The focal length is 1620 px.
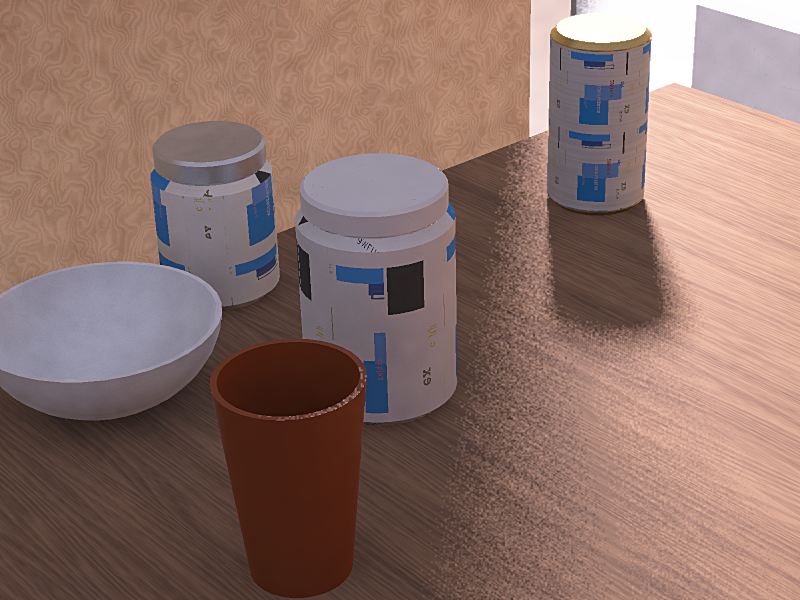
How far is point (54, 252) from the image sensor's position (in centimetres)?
118.0

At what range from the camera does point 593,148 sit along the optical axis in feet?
3.482

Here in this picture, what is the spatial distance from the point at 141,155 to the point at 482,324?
36.0cm

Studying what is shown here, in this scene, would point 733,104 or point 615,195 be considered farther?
point 733,104

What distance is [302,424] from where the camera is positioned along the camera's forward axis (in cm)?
68.6

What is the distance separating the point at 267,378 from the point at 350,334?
0.325 ft

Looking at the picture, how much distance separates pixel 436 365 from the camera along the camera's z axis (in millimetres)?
858

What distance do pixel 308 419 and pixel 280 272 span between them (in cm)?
35.1

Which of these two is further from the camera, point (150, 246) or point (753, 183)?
point (150, 246)

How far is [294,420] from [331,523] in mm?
65

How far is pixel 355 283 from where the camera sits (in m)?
0.821

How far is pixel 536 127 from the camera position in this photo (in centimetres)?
266.3

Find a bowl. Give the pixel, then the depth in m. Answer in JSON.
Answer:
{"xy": [105, 338], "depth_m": 0.941}

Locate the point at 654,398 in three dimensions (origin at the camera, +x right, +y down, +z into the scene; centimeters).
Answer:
(13.9, 5.4, 88.4)

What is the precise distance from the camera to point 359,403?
2.313ft

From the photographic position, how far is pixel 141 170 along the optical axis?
120.5 cm

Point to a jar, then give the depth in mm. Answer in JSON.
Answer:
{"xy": [217, 208], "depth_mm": 947}

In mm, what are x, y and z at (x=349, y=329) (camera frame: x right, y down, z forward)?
(-26, 15, 835)

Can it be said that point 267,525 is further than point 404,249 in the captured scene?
No
